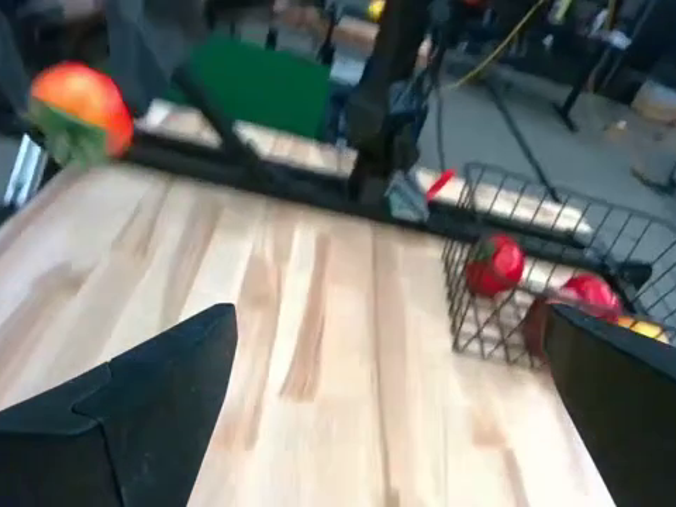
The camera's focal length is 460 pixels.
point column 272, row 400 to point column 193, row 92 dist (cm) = 34.5
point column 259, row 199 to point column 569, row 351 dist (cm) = 52.4
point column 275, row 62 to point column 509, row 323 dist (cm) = 111.3
